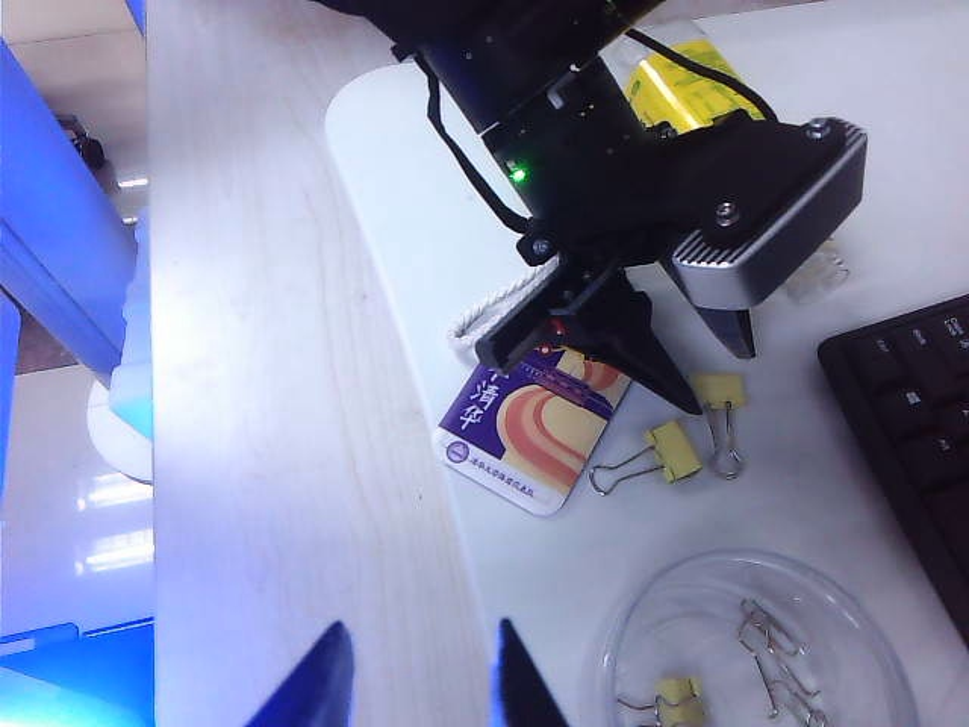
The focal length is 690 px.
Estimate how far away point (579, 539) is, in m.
0.307
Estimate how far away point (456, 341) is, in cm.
34.8
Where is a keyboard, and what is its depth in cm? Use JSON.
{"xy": [897, 371], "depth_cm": 32.3}
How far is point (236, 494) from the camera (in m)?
0.373
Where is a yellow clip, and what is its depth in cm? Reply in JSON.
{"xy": [668, 439], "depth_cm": 32.1}
